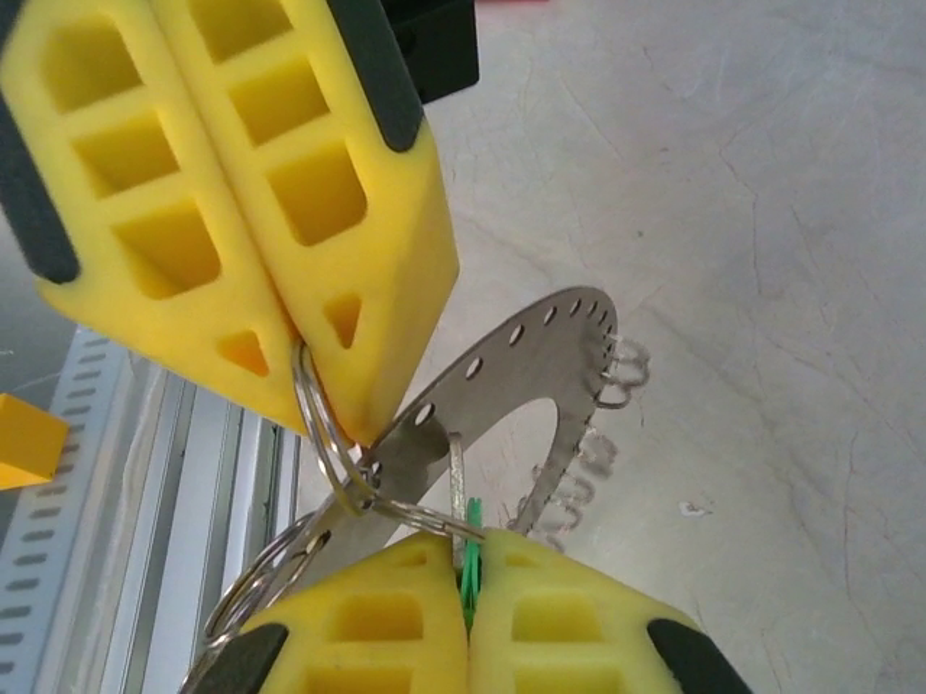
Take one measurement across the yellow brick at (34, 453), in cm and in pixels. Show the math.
True span ≈ 3.8 cm
Endpoints: (34, 407), (34, 483)
Apparent span = 483 - 407 = 76 px
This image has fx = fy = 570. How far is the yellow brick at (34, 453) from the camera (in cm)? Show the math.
Distance = focal length × true span / apparent span = 570 × 3.8 / 76 = 28.5 cm
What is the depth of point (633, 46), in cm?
35.6
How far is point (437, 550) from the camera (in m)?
0.083
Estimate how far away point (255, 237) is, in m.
0.067
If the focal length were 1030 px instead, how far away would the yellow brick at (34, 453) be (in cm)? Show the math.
Distance = focal length × true span / apparent span = 1030 × 3.8 / 76 = 51.5 cm
